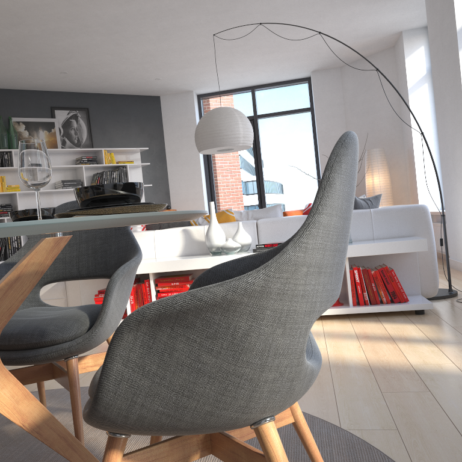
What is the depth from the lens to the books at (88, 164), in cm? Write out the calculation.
Edges: (76, 164), (97, 164)
Physical size parallel to the image plane ≈ 32.5 cm
Size in pixels = 97 − 76 = 21 px
Focal length ≈ 530 px
Distance = focal length × physical size ÷ size in pixels = 530 × 32.5 ÷ 21 = 820.2 cm
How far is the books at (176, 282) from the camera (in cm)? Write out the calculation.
Edges: (153, 282), (193, 279)
Physical size parallel to the image plane ≈ 30.5 cm
Size in pixels = √((193 − 153)² + (282 − 279)²) = 40 px
Distance = focal length × physical size ÷ size in pixels = 530 × 30.5 ÷ 40 = 404.1 cm
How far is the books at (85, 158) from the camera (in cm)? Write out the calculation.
Edges: (76, 158), (97, 158)
Physical size parallel to the image plane ≈ 33.1 cm
Size in pixels = 97 − 76 = 21 px
Distance = focal length × physical size ÷ size in pixels = 530 × 33.1 ÷ 21 = 835.4 cm
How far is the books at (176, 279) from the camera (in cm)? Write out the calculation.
Edges: (154, 281), (194, 278)
Physical size parallel to the image plane ≈ 30.4 cm
Size in pixels = √((194 − 154)² + (281 − 278)²) = 40 px
Distance = focal length × physical size ÷ size in pixels = 530 × 30.4 ÷ 40 = 402.8 cm
